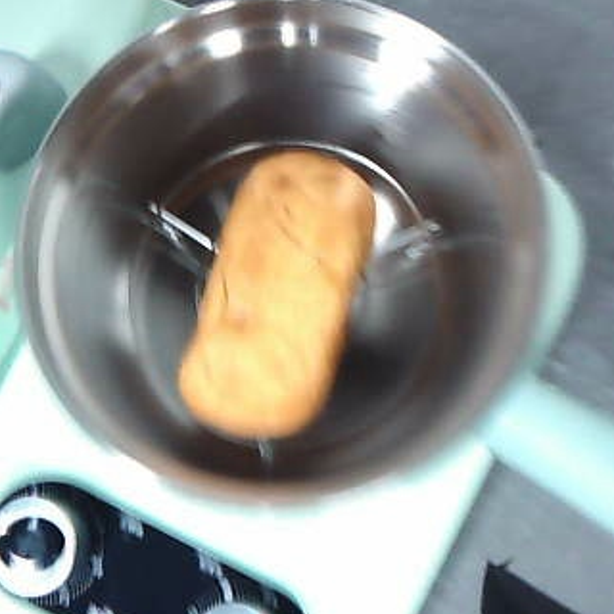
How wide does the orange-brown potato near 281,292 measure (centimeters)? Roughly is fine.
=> 4 cm.
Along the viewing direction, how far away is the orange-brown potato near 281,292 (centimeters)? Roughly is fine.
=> 25 cm.
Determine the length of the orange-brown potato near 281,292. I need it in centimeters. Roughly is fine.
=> 9 cm.
